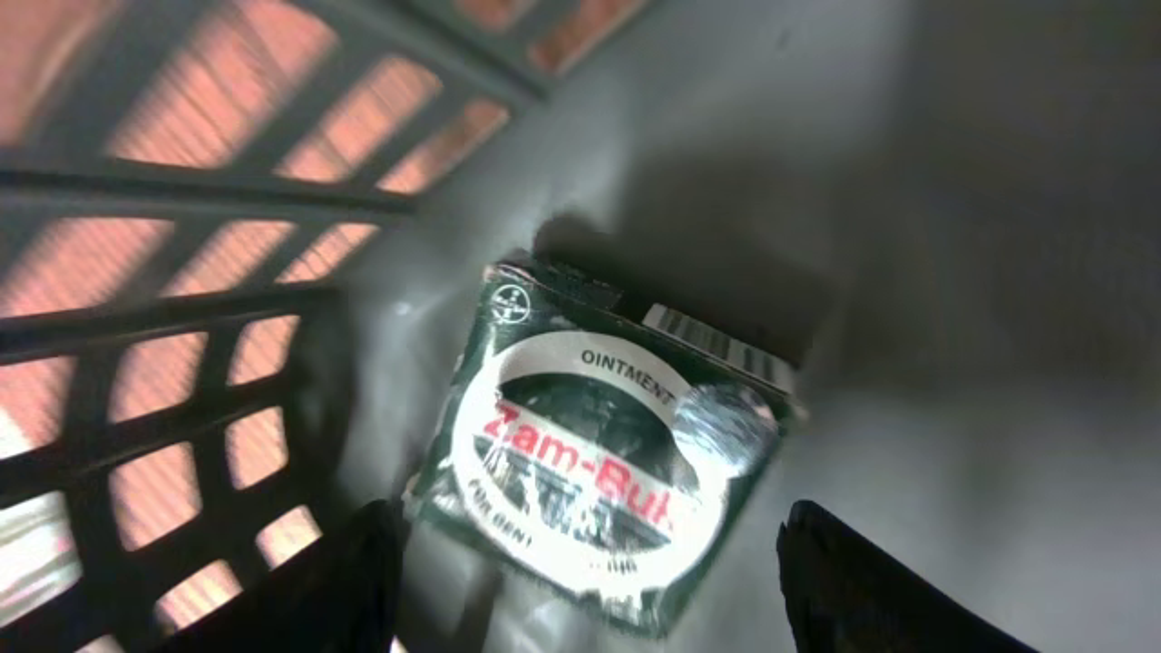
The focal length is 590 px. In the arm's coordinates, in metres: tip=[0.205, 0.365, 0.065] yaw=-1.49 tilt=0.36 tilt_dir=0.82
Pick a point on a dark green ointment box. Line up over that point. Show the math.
Dark green ointment box: pixel (619, 414)
Spot straight below the gripper: (607, 478)
Offset right in the picture ≈ 0.002 m
Offset up in the picture ≈ 0.014 m
Picture right, in the arm's axes = (cos(yaw), sin(yaw)) = (cos(-1.49), sin(-1.49)) = (0.081, -0.997)
Picture up, in the arm's axes = (-sin(yaw), cos(yaw)) = (0.997, 0.081)
Move = offset right · picture right + offset up · picture up = 0.002 · (0.081, -0.997) + 0.014 · (0.997, 0.081) = (0.014, -0.001) m
New position = tip + move = (0.205, 0.365) + (0.014, -0.001) = (0.219, 0.364) m
Distance to move = √(0.014² + (-0.001)²) = 0.014 m
Lined up already (within 0.02 m)? 0.014 < 0.02, so yes
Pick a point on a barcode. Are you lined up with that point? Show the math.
Barcode: pixel (744, 356)
Spot straight below the gripper: (607, 478)
Offset right in the picture ≈ 0.025 m
Offset up in the picture ≈ 0.024 m
Picture right, in the arm's axes = (cos(yaw), sin(yaw)) = (cos(-1.49), sin(-1.49)) = (0.081, -0.997)
Picture up, in the arm's axes = (-sin(yaw), cos(yaw)) = (0.997, 0.081)
Move = offset right · picture right + offset up · picture up = 0.025 · (0.081, -0.997) + 0.024 · (0.997, 0.081) = (0.026, -0.023) m
New position = tip + move = (0.205, 0.365) + (0.026, -0.023) = (0.231, 0.342) m
Distance to move = √(0.026² + (-0.023)²) = 0.035 m
Lined up (within 0.02 m)? 0.035 ≥ 0.02, so no
